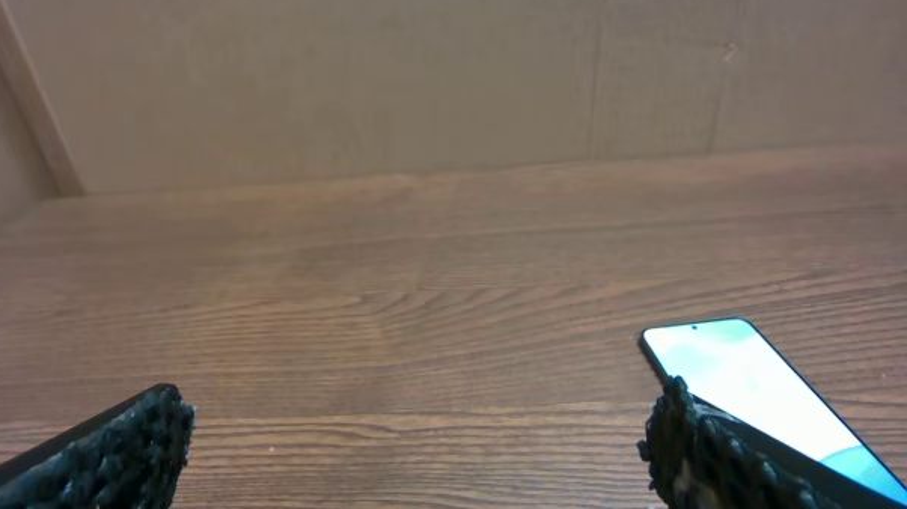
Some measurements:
* **the phone distance (gripper tips):** 11 in
